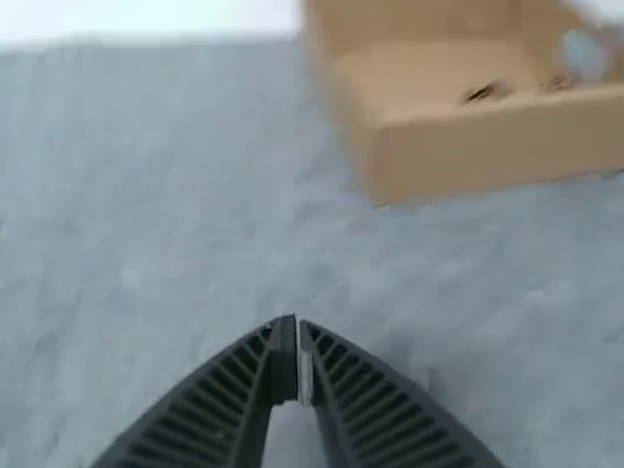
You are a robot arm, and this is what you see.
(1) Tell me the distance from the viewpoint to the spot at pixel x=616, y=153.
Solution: ~33.9 cm
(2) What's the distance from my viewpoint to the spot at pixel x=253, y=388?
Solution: ~10.3 cm
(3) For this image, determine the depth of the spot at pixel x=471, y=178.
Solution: ~32.7 cm
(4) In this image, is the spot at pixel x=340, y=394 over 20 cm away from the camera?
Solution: No
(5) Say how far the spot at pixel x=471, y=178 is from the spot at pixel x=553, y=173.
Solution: ~5.3 cm
